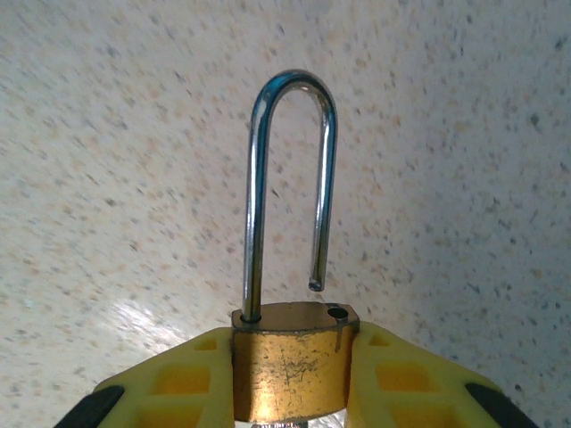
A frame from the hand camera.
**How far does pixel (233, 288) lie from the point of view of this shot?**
14.7 cm

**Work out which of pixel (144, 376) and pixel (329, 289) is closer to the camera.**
pixel (144, 376)

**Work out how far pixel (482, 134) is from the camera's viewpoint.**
13.6 cm

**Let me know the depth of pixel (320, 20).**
15.2 cm

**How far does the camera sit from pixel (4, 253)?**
16.9 cm

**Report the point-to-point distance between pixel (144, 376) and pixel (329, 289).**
8.6 cm

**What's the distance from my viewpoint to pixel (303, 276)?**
14.2 cm

